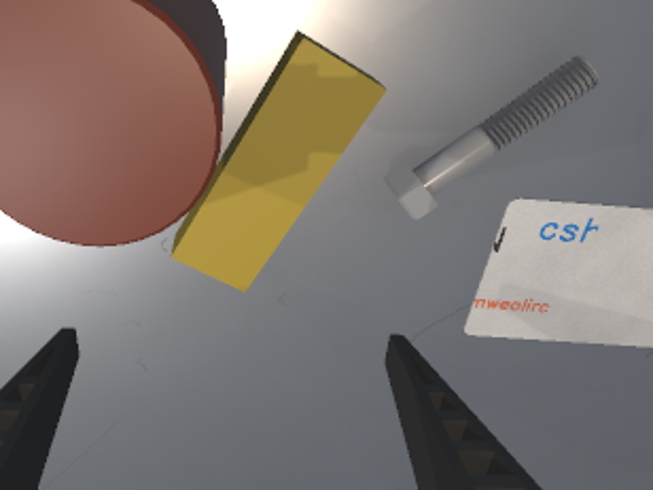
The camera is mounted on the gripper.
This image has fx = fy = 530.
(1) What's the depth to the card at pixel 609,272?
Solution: 19.7 cm, roughly.
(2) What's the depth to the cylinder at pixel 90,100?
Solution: 7.0 cm, roughly.
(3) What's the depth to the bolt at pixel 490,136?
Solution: 15.2 cm, roughly.
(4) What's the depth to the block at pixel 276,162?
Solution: 14.3 cm, roughly.
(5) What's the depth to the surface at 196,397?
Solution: 20.1 cm, roughly.
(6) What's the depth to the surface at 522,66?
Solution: 15.6 cm, roughly.
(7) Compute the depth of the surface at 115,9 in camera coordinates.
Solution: Looks like 6.5 cm.
